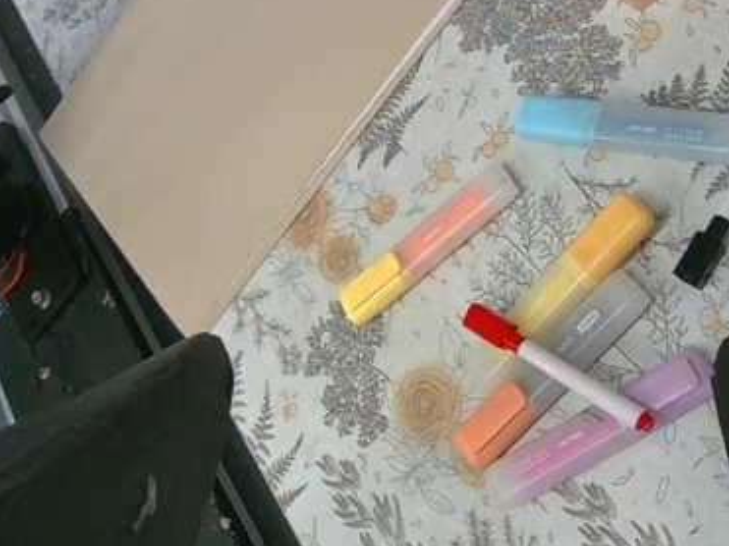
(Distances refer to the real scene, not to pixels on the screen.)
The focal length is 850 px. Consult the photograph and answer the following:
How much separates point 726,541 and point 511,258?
0.169m

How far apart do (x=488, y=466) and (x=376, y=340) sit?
0.102 metres

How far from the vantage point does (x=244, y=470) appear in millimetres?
522

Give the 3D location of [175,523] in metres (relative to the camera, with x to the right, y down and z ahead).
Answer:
(-0.027, 0.036, 0.128)

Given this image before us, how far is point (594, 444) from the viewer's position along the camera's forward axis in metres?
0.374

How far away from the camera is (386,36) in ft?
1.684

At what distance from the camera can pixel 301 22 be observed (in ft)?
1.817

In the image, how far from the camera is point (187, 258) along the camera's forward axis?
0.574 meters

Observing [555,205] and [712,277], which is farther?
[555,205]

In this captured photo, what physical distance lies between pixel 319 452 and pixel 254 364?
0.243 ft

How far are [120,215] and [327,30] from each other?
7.84 inches

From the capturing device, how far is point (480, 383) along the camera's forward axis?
1.410ft

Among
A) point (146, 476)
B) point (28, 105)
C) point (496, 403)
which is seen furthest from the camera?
point (28, 105)

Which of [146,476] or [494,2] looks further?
[494,2]

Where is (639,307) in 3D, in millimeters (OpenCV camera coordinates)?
(127, 16, 381)

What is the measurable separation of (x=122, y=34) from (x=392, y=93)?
0.254 metres

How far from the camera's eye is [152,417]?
120 millimetres

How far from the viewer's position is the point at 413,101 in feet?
1.621

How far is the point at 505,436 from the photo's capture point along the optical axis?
0.401 metres

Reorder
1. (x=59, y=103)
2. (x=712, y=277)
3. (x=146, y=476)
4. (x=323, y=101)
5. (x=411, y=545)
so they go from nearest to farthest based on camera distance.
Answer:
(x=146, y=476) < (x=712, y=277) < (x=411, y=545) < (x=323, y=101) < (x=59, y=103)

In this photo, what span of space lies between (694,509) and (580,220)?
146 millimetres

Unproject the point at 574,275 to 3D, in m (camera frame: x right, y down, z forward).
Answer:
(0.100, 0.001, 0.392)

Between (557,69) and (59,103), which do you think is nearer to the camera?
(557,69)
